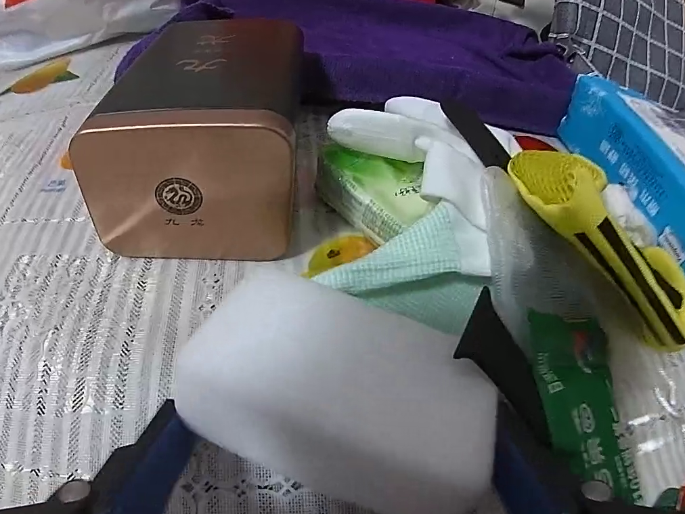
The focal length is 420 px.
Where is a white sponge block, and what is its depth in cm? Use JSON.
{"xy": [332, 391], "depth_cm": 9.2}
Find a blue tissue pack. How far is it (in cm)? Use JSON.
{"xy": [674, 177], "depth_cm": 16.5}
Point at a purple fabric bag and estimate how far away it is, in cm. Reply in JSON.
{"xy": [437, 45], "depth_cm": 34.0}
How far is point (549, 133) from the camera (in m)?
0.265
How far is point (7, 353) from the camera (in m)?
0.124
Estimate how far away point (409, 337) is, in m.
0.109
